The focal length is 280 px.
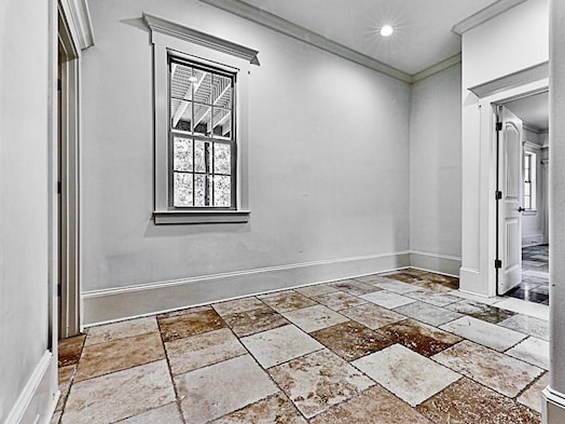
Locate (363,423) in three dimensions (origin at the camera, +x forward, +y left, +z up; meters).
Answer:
(1.31, -0.38, -0.99)

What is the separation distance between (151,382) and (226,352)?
19.8 inches

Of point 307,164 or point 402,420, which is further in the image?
point 307,164

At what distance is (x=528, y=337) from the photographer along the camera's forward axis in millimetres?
2195

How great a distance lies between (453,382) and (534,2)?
141 inches

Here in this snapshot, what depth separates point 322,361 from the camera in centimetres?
186

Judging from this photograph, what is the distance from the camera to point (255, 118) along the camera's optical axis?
10.7 feet

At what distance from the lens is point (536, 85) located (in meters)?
2.78

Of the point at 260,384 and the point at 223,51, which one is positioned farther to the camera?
the point at 223,51

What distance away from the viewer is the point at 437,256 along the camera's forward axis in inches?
170

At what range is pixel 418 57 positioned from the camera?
4189mm

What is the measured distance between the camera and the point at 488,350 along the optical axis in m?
1.99

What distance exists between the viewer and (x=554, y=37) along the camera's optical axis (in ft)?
3.64

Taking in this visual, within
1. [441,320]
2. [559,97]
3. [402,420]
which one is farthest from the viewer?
[441,320]

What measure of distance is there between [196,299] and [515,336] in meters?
2.80

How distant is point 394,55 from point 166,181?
3655mm

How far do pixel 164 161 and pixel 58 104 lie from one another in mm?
866

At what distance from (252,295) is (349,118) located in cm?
276

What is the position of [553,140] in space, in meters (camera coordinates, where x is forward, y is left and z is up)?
(1.12, -1.08, 0.28)

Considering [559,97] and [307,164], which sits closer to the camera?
[559,97]

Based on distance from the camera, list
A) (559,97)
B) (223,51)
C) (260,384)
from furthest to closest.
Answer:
(223,51)
(260,384)
(559,97)

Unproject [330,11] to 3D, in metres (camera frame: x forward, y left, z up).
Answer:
(3.28, -0.55, 2.28)

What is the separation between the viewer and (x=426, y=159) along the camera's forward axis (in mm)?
4504
